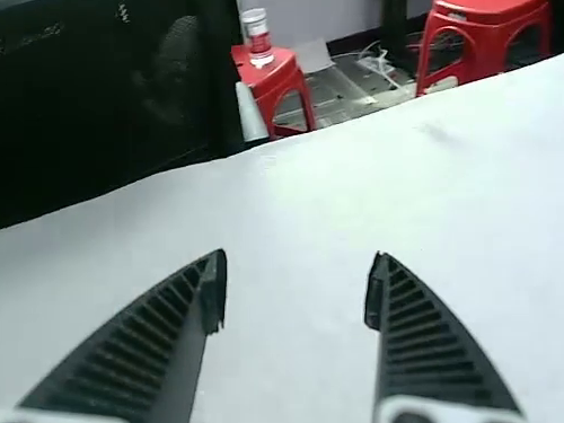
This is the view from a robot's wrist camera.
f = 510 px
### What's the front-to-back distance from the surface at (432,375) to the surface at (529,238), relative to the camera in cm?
27.1

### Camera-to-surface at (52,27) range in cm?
38.5

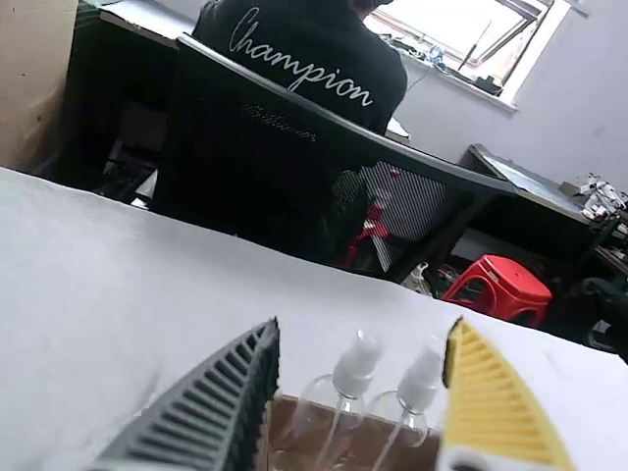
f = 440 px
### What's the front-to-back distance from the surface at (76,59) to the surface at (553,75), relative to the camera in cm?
89.9

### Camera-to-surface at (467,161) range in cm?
241.5

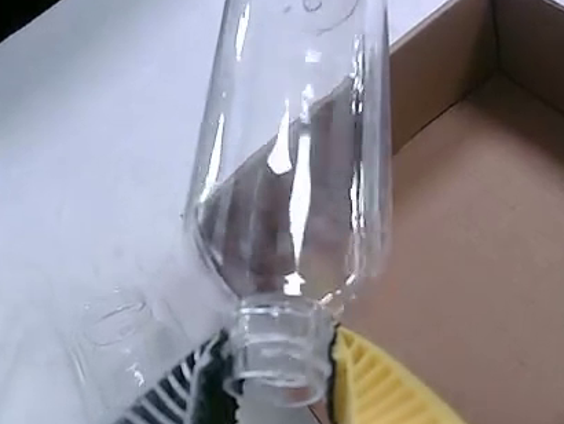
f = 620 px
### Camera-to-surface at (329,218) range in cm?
13.2

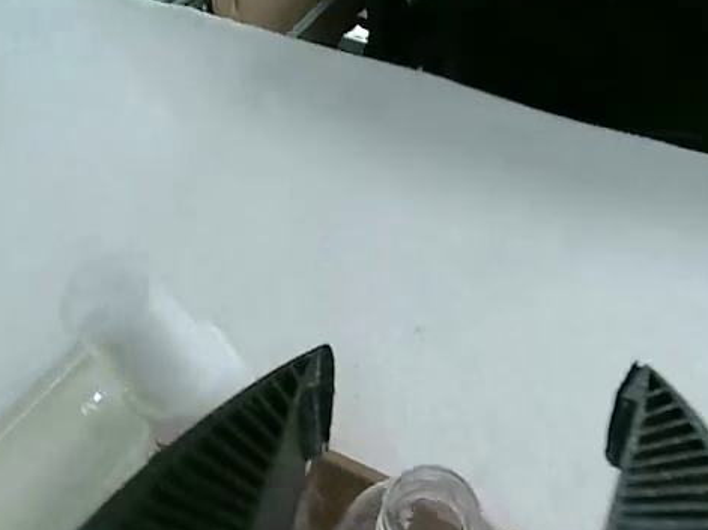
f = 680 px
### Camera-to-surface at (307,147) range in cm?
41.0

